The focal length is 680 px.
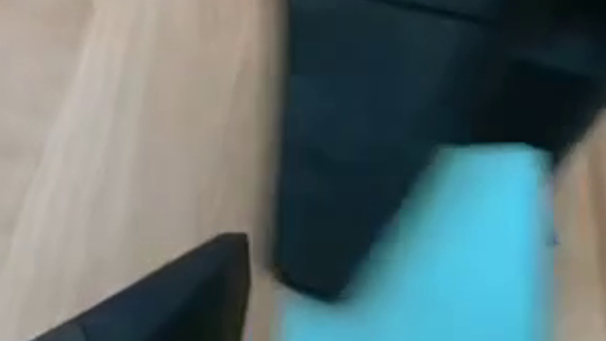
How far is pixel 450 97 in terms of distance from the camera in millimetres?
77

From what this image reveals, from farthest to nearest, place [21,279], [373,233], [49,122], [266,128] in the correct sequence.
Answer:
[266,128] → [49,122] → [21,279] → [373,233]

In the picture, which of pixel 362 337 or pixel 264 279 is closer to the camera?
pixel 362 337

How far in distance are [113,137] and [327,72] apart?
12.7cm

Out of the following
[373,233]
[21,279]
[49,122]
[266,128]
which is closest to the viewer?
[373,233]

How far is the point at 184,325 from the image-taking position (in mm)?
82

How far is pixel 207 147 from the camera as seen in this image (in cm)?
20.5

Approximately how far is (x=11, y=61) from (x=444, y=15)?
153 millimetres

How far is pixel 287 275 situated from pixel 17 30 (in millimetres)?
151

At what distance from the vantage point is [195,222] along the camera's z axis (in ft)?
0.633

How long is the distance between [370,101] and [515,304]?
30mm

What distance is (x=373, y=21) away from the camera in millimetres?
81

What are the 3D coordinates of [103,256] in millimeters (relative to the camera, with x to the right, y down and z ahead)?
(-50, 22, 180)

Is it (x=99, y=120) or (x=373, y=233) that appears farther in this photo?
(x=99, y=120)

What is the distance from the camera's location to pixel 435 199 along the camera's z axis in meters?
0.085

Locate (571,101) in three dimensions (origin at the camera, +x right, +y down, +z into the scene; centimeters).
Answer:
(4.3, -1.1, 10.5)

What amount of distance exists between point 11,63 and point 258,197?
77mm

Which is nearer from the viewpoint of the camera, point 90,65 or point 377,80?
point 377,80

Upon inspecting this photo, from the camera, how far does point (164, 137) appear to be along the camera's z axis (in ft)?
0.661

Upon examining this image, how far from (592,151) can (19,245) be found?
21.0cm

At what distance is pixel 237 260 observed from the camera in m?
0.102

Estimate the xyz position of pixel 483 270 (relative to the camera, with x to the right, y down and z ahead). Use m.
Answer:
(0.022, 0.012, 0.081)

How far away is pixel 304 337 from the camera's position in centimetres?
8.4
